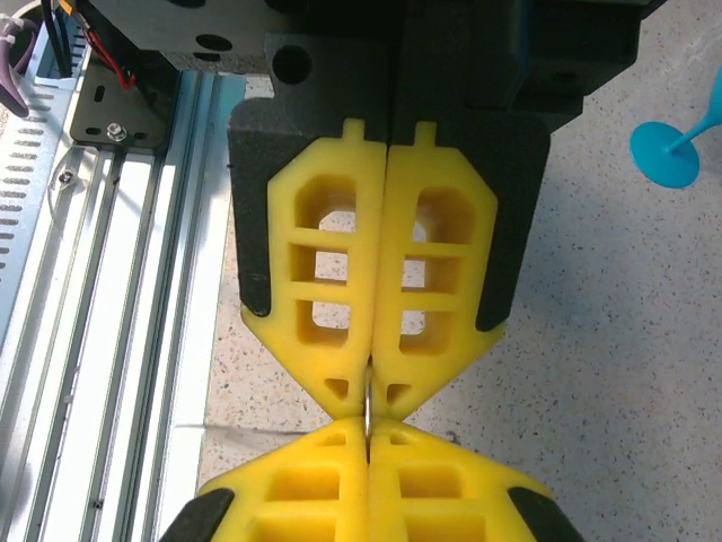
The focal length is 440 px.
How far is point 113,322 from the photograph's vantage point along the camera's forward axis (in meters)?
0.30

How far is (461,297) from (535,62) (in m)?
0.05

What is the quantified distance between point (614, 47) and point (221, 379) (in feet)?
0.94

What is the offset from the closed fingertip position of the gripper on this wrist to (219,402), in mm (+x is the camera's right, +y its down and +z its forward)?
(-98, 51, 204)

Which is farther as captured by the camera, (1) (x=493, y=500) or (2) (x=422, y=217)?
(2) (x=422, y=217)

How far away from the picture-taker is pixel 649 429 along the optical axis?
339 millimetres

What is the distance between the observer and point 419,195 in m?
0.08

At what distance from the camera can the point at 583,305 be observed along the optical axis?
0.36m

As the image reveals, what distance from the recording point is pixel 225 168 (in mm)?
358

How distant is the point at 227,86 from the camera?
387mm

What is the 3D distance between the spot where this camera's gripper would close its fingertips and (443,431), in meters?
0.24

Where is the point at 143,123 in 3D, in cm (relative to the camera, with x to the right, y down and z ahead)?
(-17.2, -12.0, 34.5)

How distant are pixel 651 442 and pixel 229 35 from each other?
396mm

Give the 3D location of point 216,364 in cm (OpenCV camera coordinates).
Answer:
(-10.1, 6.1, 30.5)

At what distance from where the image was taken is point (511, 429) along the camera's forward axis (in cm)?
32.2

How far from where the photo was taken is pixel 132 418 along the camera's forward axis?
0.29m

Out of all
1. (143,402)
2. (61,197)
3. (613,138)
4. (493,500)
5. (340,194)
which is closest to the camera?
(493,500)

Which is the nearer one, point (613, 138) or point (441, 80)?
point (441, 80)

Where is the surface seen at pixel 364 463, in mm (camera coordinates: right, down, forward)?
(0, 30, 70)

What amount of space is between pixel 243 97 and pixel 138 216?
0.458ft

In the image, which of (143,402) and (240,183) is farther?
(143,402)

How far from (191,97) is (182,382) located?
23.6 centimetres

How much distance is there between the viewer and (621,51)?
0.09 metres

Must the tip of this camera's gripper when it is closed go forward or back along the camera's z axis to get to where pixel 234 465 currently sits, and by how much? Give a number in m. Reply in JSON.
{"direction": "forward", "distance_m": 0.193}

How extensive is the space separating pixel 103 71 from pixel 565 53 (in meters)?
0.38

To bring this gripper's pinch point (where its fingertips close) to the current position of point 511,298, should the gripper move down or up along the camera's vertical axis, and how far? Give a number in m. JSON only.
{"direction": "up", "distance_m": 0.030}

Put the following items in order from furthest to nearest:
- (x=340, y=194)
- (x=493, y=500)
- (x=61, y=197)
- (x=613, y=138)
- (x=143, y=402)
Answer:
(x=613, y=138)
(x=61, y=197)
(x=143, y=402)
(x=340, y=194)
(x=493, y=500)
